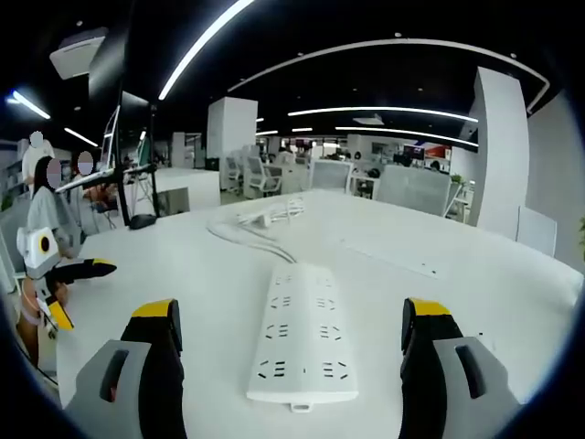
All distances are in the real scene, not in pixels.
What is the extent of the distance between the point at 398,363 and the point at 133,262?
0.46 metres

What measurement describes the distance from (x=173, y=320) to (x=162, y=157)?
576.9 centimetres

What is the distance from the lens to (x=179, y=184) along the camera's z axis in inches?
69.42

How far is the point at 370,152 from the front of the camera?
4.09 m

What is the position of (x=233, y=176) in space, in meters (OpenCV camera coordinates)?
(-1.292, -0.923, 4.110)

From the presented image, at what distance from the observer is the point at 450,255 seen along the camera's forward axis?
1.188 feet

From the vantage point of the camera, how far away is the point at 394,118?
12.144 ft

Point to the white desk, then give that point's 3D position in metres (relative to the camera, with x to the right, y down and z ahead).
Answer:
(183, 274), at (-0.183, 0.095, 0.281)

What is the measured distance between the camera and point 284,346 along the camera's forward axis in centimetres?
14.8

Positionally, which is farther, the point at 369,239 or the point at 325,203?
the point at 325,203

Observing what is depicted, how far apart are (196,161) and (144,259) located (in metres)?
5.40

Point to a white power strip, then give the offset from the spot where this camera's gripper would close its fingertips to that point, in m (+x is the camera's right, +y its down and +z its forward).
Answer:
(302, 338), offset (-0.001, 0.058, 0.029)

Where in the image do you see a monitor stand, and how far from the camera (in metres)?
[142,219], 0.459 metres

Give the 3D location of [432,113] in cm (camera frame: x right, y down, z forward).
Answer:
(310.9, -230.4, 294.6)

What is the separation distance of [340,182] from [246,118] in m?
3.55

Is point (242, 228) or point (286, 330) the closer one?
point (286, 330)

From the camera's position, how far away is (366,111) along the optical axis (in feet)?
12.65

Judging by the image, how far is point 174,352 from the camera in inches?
2.16

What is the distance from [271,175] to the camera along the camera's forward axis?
322.0 cm

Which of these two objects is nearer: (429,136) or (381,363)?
(381,363)
